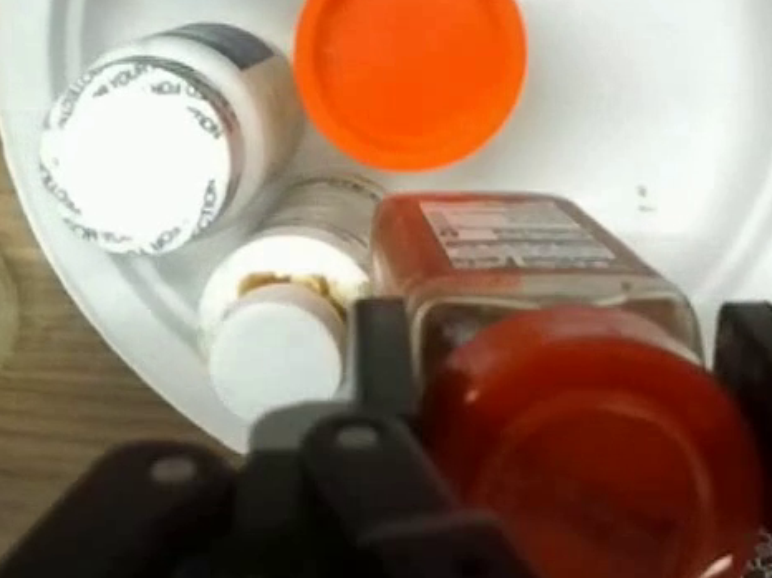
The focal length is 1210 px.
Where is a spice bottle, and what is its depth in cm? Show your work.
Location: (178, 121)
Edge pixels: (122, 46), (218, 223)
Apparent span = √((218 − 122)² + (223 − 46)²) = 201 px
True span ≈ 4.0 cm
Depth = focal length × true span ÷ apparent span = 1210 × 4.0 ÷ 201 = 24.1 cm
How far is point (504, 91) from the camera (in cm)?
26.3
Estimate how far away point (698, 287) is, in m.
0.309
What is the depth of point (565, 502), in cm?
14.4
